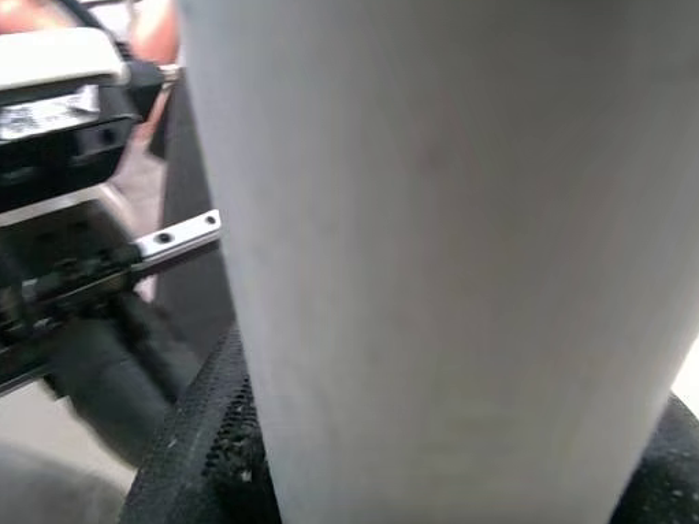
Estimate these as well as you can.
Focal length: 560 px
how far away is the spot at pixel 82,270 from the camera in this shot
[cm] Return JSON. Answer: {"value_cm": 16.5}
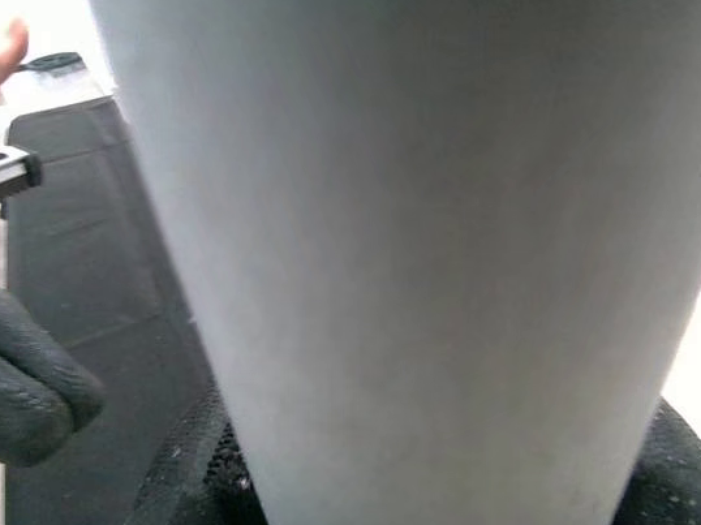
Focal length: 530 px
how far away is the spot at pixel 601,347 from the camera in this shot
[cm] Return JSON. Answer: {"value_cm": 4.4}
